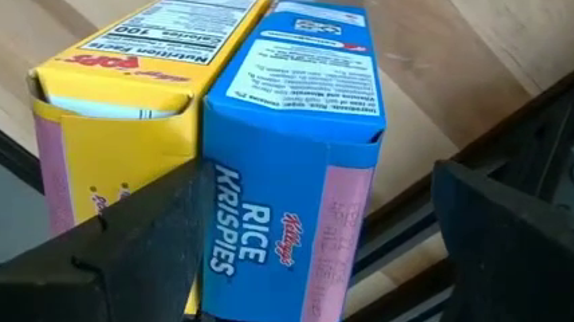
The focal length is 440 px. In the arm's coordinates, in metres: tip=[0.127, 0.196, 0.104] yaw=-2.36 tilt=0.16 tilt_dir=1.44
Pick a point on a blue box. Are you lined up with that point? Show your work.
Blue box: pixel (297, 158)
Going straight down, the gripper lands at: (318, 179)
Gap right in the picture: about -0.005 m
Gap up in the picture: about 0.009 m
Picture right, in the arm's axes = (cos(yaw), sin(yaw)) = (cos(-2.36), sin(-2.36)) = (-0.710, -0.704)
Picture up, in the arm's axes = (-sin(yaw), cos(yaw)) = (0.704, -0.710)
Move = gap right * picture right + gap up * picture up = -0.005 * (-0.710, -0.704) + 0.009 * (0.704, -0.710) = (0.010, -0.003) m
Target = tip + move = (0.127, 0.196) + (0.010, -0.003) = (0.137, 0.193) m
Length of the move = sqrt(0.010^2 + (-0.003)^2) = 0.010 m
Lined up (within 0.02 m)? 0.010 < 0.02, so yes
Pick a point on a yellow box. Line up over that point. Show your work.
Yellow box: pixel (130, 132)
Going straight down, the gripper lands at: (318, 179)
Gap right in the picture: about -0.045 m
Gap up in the picture: about 0.013 m
Picture right, in the arm's axes = (cos(yaw), sin(yaw)) = (cos(-2.36), sin(-2.36)) = (-0.710, -0.704)
Picture up, in the arm's axes = (-sin(yaw), cos(yaw)) = (0.704, -0.710)
Move = gap right * picture right + gap up * picture up = -0.045 * (-0.710, -0.704) + 0.013 * (0.704, -0.710) = (0.041, 0.022) m
Target = tip + move = (0.127, 0.196) + (0.041, 0.022) = (0.168, 0.218) m
Length of the move = sqrt(0.041^2 + 0.022^2) = 0.047 m
Already lined up (within 0.02 m)? 0.047 >= 0.02, so no
